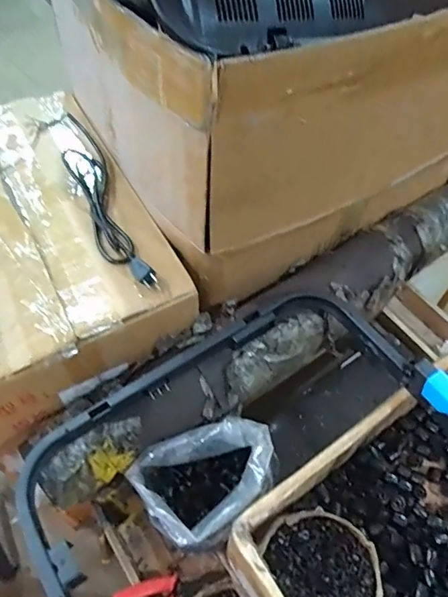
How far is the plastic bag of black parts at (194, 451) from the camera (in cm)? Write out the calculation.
Edge pixels: (148, 517), (274, 447)
True size ≈ 19.9 cm
Size in pixels = √((274 - 148)² + (517 - 447)²) = 144 px
Focal length ≈ 470 px
Distance = focal length × true size / size in pixels = 470 × 19.9 / 144 = 65.0 cm
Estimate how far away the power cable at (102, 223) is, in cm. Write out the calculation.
Edge pixels: (68, 112), (145, 286)
True size ≈ 28.3 cm
Size in pixels = √((145 - 68)² + (286 - 112)²) = 190 px
Distance = focal length × true size / size in pixels = 470 × 28.3 / 190 = 70.0 cm
